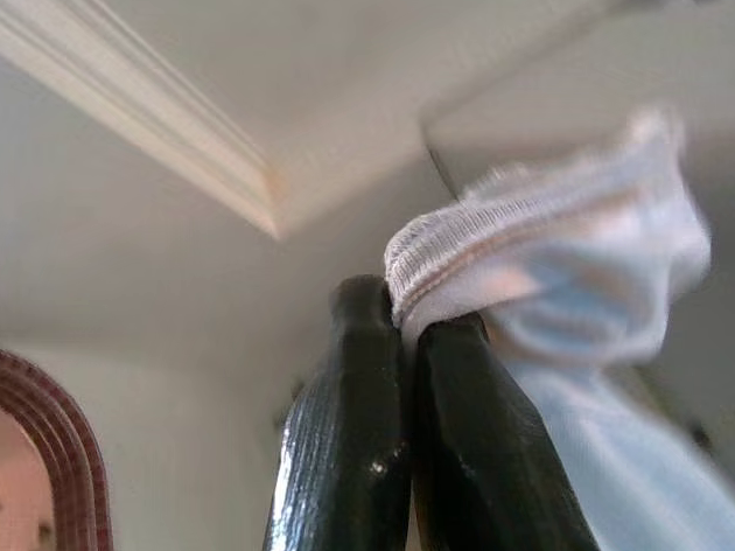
Question: From this vantage point, how far off is the point at column 481, row 316? No need to be exact.
Answer: Roughly 8 cm.

Question: I want to know how far the point at column 407, row 305 is from the camera. No need to be exact.
Answer: Close to 7 cm.

Question: Depth of the point at column 604, row 270 from the viewer? No need to be exact.
Answer: Roughly 9 cm.

Question: Can you tell how far the point at column 559, row 374 is from the camera? No need to be exact.
Answer: Around 10 cm.

Question: I'd like to know the distance between the point at column 461, row 293 and the point at column 407, row 305. No need to be exact.
Answer: Close to 1 cm.

Question: Estimate the distance between the camera and the point at column 546, row 218. No need to be exact.
Answer: Close to 8 cm.

